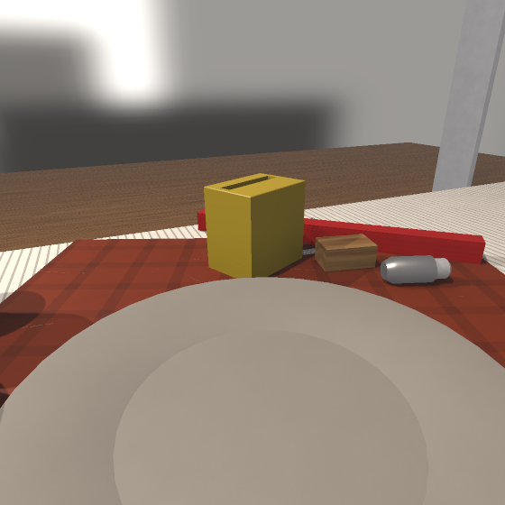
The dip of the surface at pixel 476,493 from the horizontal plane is 19 degrees.
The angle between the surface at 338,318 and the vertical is 75 degrees.
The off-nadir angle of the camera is 67 degrees.
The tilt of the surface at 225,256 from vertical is 0 degrees.
